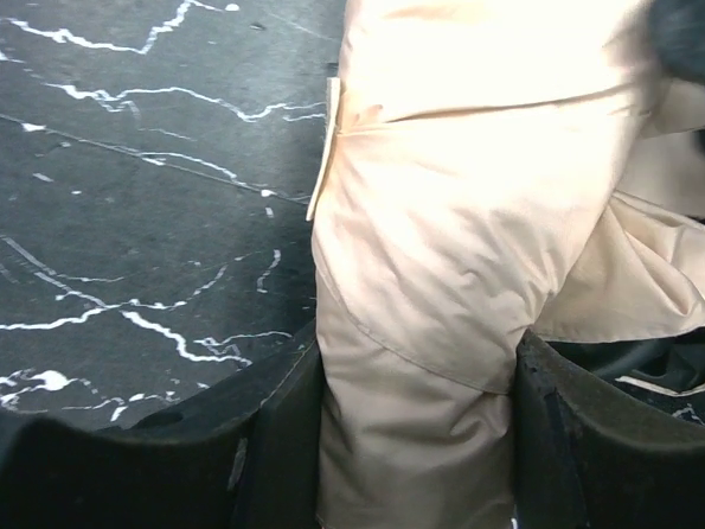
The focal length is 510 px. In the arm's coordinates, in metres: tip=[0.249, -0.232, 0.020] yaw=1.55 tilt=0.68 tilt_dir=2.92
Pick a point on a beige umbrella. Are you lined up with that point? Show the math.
Beige umbrella: at (518, 173)
Where the gripper would land if lowered straight down: (415, 314)
Offset right in the picture ≈ 0.014 m
Offset up in the picture ≈ 0.044 m
Picture right, in the arm's axes = (cos(yaw), sin(yaw)) = (cos(1.55), sin(1.55)) = (0.021, 1.000)
Picture up, in the arm's axes = (-sin(yaw), cos(yaw)) = (-1.000, 0.021)
Move = offset right · picture right + offset up · picture up = 0.014 · (0.021, 1.000) + 0.044 · (-1.000, 0.021) = (-0.044, 0.015) m
Goal = tip + move = (0.249, -0.232) + (-0.044, 0.015) = (0.205, -0.217) m
Length of the move = √((-0.044)² + 0.015²) = 0.046 m
Lined up (within 0.02 m)? 0.046 ≥ 0.02, so no
